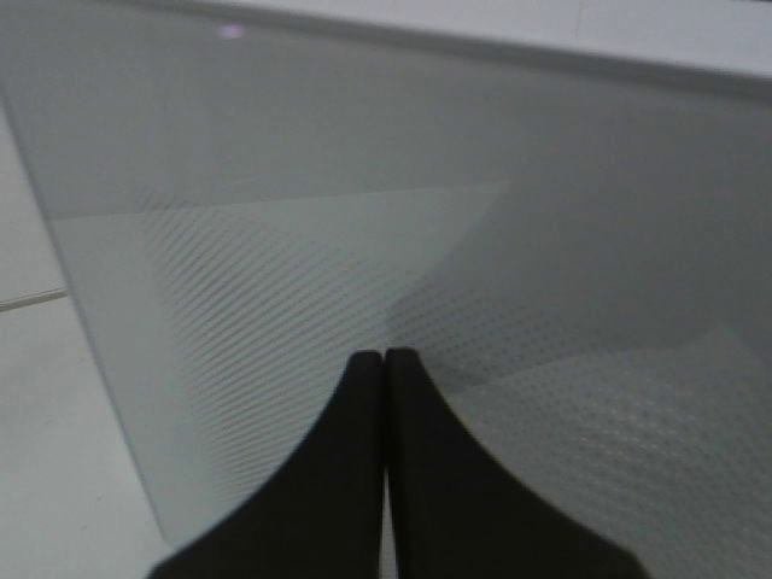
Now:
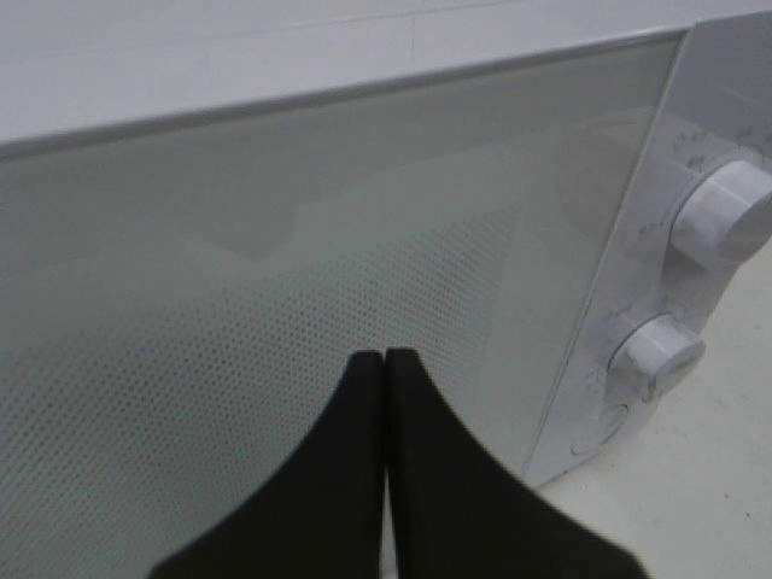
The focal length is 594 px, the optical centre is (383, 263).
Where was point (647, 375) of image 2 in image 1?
out of view
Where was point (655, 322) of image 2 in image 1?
out of view
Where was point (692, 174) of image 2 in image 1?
out of view
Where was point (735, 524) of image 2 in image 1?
out of view
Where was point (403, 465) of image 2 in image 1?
on the gripper
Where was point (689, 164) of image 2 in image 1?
out of view
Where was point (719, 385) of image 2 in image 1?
out of view
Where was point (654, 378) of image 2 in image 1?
out of view
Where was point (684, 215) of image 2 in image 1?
out of view
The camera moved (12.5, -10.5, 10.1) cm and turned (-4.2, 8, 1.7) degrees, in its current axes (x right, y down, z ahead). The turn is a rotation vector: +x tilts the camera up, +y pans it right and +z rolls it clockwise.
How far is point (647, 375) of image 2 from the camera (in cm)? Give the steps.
Same point in image 1: out of view, so can't triangulate
Depth ~ 21.1 cm
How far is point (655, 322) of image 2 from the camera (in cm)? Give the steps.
Same point in image 1: out of view, so can't triangulate
Depth ~ 21.5 cm
